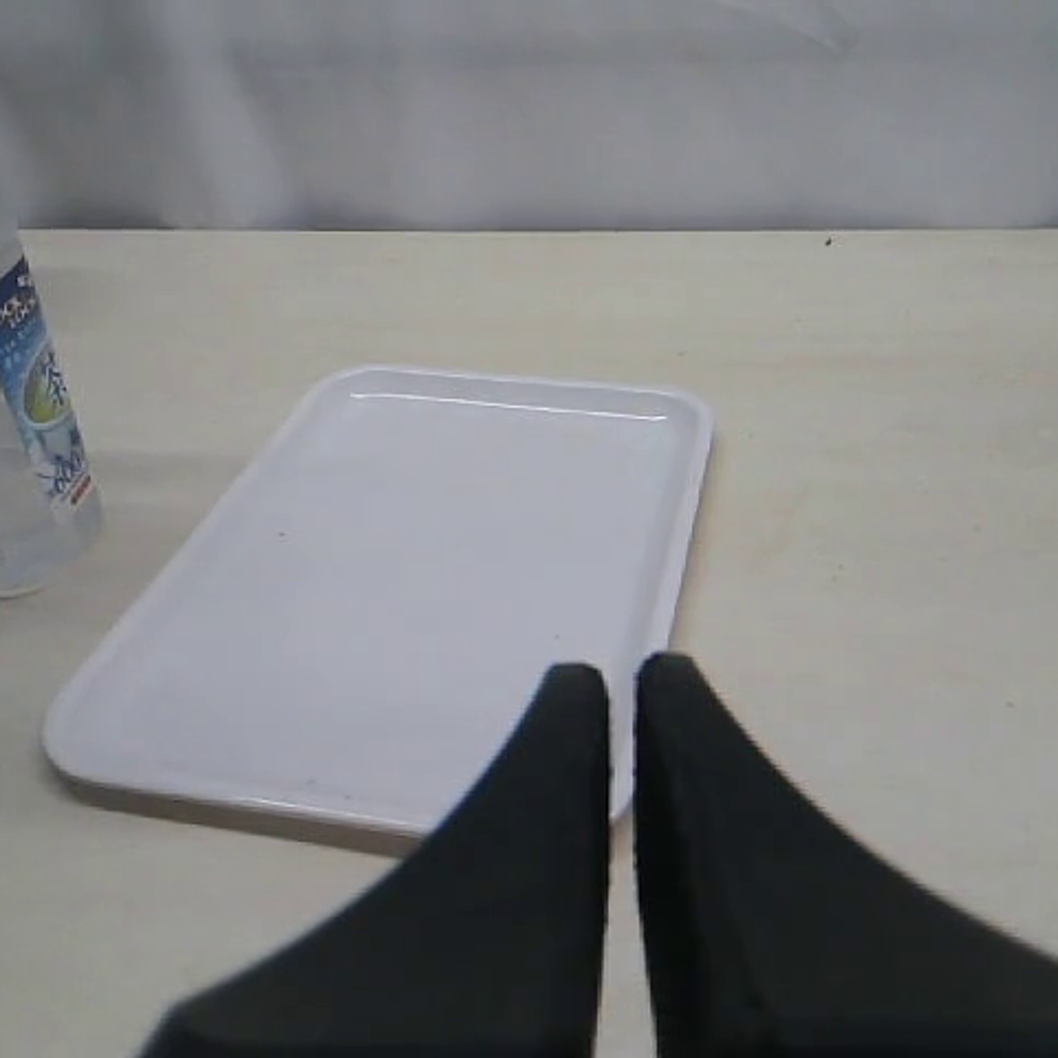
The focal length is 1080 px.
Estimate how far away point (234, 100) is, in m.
0.691
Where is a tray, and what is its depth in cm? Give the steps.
Pixel: (426, 574)
Endpoints: (176, 553), (669, 640)
Apparent span = √((669 - 176)² + (640 - 553)²) = 501 px
True span ≈ 20.0 cm
Depth = focal length · true span / apparent span = 1080 · 20.0 / 501 = 43.1 cm
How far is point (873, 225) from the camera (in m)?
0.707
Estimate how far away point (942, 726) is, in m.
0.359
